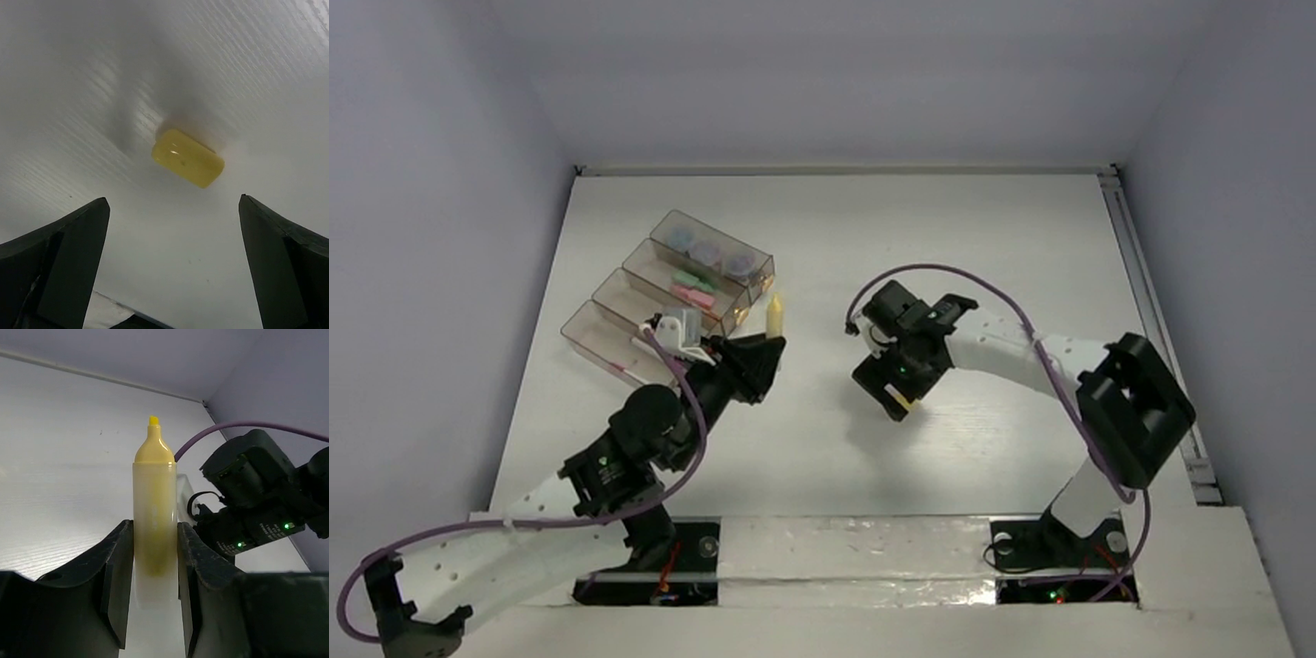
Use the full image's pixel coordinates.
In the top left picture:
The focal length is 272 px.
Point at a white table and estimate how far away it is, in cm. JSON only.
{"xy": [291, 82], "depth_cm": 14.3}
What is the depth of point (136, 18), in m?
0.125
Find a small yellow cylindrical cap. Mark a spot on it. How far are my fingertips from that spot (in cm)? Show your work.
Where the fingertips would meet: pixel (173, 201), depth: about 14.9 cm
Small yellow cylindrical cap: pixel (188, 157), depth: about 15.4 cm
Ahead = object depth - fingertip depth = 15.4 - 14.9 = 0.5 cm
Right of the fingertips: about 0.9 cm
Down from the fingertips: about -2.4 cm
Distance = sqrt(ahead^2 + right^2 + down^2) = sqrt(0.5^2 + 0.9^2 + (-2.4)^2) = 2.6 cm
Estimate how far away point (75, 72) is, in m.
0.141
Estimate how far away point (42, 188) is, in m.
0.193
